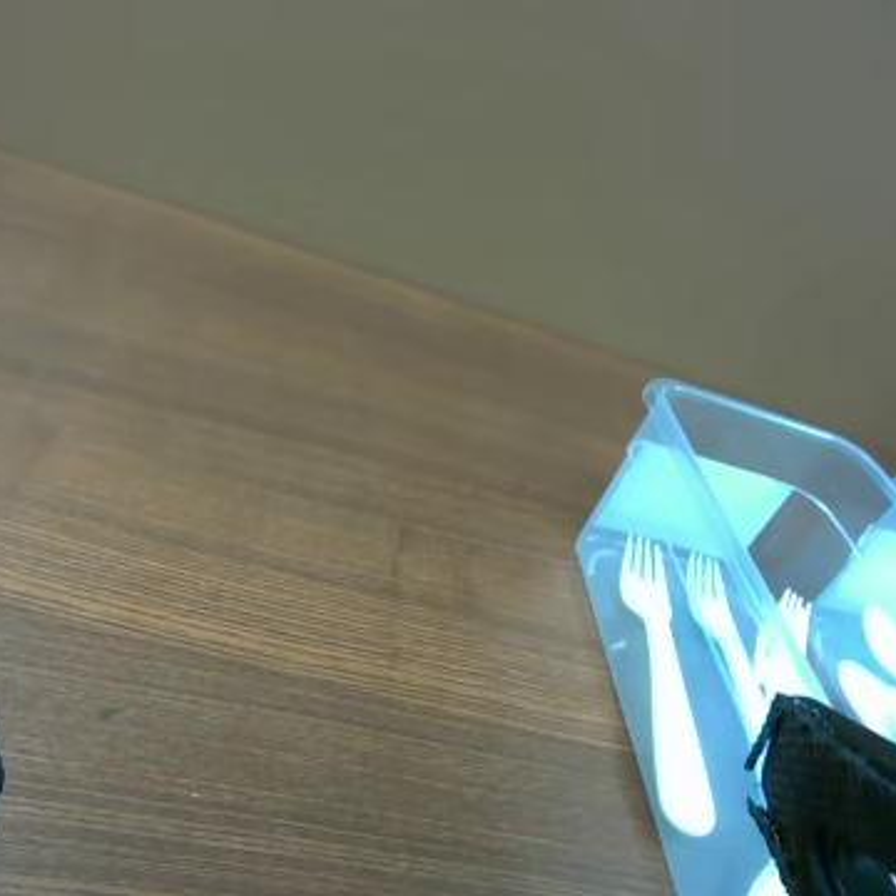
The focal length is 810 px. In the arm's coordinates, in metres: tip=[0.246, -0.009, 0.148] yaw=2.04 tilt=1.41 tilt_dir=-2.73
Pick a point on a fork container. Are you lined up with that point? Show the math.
Fork container: at (645, 486)
Going straight down, the gripper lands: below the picture
Gap right in the picture ≈ 0.172 m
Gap up in the picture ≈ 0.244 m
Picture right, in the arm's axes = (cos(yaw), sin(yaw)) = (cos(2.04), sin(2.04)) = (-0.452, 0.892)
Picture up, in the arm's axes = (-sin(yaw), cos(yaw)) = (-0.892, -0.452)
Move = gap right * picture right + gap up * picture up = 0.172 * (-0.452, 0.892) + 0.244 * (-0.892, -0.452) = (-0.295, 0.043) m
New position = tip + move = (0.246, -0.009) + (-0.295, 0.043) = (-0.049, 0.034) m
Distance to move = sqrt((-0.295)^2 + 0.043^2) = 0.298 m
Lined up (within 0.02 m)? 0.298 >= 0.02, so no
